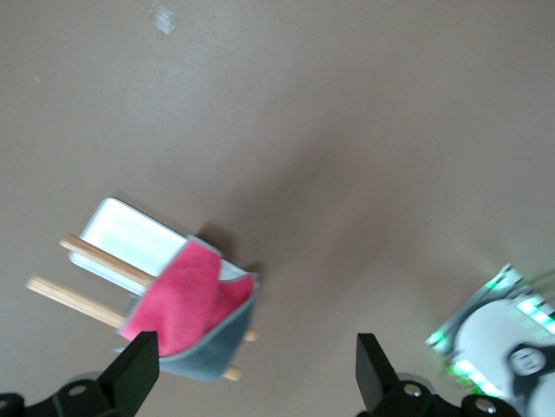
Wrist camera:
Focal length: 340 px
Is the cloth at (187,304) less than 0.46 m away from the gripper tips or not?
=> Yes.
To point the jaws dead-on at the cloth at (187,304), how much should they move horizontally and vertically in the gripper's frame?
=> Left by 0.092 m; down by 0.057 m.
